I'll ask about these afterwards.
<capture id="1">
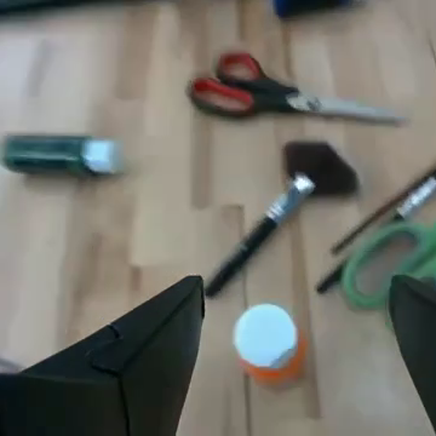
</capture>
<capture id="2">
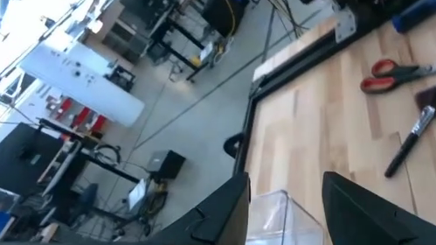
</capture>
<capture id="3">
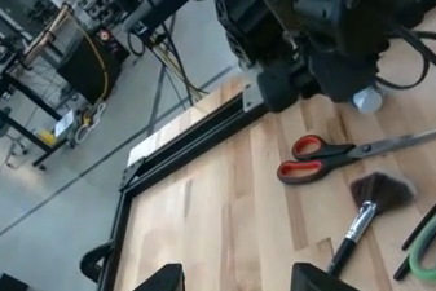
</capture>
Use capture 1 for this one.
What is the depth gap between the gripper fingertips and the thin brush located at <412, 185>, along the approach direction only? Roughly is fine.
Something like 190 millimeters.
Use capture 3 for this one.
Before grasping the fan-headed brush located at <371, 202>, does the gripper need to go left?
No
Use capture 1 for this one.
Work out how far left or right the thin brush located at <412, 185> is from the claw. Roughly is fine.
102 millimeters right.
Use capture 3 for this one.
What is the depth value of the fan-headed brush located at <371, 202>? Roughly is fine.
The camera is 414 millimeters from the fan-headed brush located at <371, 202>.
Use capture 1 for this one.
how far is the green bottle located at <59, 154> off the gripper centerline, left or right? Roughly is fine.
For the green bottle located at <59, 154>: 173 millimeters left.
